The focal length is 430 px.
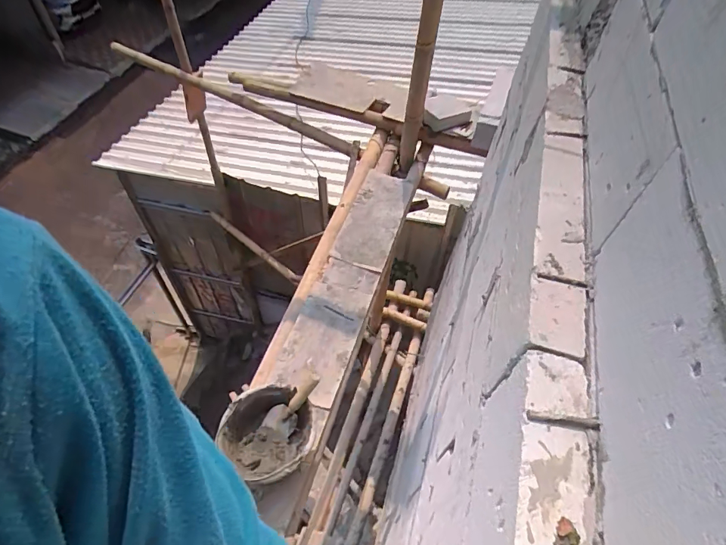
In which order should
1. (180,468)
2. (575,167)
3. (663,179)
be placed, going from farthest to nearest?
(575,167)
(663,179)
(180,468)

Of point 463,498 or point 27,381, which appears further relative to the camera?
point 463,498

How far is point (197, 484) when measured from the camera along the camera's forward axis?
0.200 meters

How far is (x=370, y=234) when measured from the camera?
1804 mm

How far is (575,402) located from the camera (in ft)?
1.642

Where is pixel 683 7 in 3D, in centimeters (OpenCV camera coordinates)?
(40.6, -33.5, 54.0)

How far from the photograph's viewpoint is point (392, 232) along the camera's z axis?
1802 mm

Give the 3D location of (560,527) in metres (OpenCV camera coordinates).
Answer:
(0.193, 0.249, 0.417)

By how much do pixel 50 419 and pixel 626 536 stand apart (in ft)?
1.485

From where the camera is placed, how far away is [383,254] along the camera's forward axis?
66.70 inches

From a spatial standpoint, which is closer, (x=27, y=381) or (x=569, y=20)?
(x=27, y=381)

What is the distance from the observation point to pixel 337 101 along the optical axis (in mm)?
2205

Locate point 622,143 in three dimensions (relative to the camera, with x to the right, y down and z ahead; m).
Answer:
(0.384, -0.191, 0.632)

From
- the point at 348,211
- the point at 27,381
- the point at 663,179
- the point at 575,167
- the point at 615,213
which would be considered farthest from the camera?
the point at 348,211

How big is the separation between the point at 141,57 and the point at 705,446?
2.784 metres

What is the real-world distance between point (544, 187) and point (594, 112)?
23.4 cm

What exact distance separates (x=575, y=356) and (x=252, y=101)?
254.6 centimetres

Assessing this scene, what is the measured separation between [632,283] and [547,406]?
177 mm

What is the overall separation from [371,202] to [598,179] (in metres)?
1.261

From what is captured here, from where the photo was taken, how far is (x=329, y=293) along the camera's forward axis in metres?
1.618

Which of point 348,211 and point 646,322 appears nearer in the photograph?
point 646,322

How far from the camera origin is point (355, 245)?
176.8 centimetres

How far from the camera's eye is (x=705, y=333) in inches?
13.54
